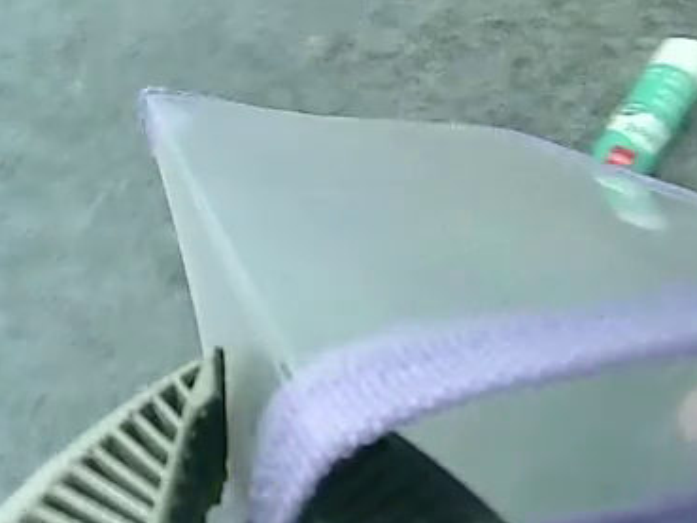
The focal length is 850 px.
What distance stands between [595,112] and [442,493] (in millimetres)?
236

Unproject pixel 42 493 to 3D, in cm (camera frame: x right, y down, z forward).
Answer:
(-3.6, 2.7, 10.0)

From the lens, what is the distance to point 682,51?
0.296 m

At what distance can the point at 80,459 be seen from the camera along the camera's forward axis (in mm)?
107

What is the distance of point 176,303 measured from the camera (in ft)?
0.958

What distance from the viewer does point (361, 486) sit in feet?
0.337

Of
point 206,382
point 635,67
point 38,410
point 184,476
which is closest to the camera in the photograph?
point 184,476

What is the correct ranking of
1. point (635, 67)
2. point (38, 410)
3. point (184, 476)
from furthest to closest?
point (635, 67), point (38, 410), point (184, 476)

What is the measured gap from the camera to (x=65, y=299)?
0.966ft

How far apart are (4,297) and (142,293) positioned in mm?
50

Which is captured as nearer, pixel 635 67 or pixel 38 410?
pixel 38 410

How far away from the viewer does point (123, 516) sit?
0.099 meters

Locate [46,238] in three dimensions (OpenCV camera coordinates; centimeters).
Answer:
(-10.9, -0.8, 30.2)

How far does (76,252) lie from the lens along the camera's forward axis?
0.300 meters

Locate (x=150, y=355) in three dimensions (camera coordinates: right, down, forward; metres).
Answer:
(-0.067, 0.032, 0.286)

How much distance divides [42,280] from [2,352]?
0.092ft

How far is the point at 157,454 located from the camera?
0.370 ft

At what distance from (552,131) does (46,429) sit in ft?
0.663

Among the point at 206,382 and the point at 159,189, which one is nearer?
the point at 206,382

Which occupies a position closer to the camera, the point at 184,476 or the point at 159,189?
the point at 184,476

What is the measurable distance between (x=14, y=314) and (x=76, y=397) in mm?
39

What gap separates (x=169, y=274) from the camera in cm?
29.6
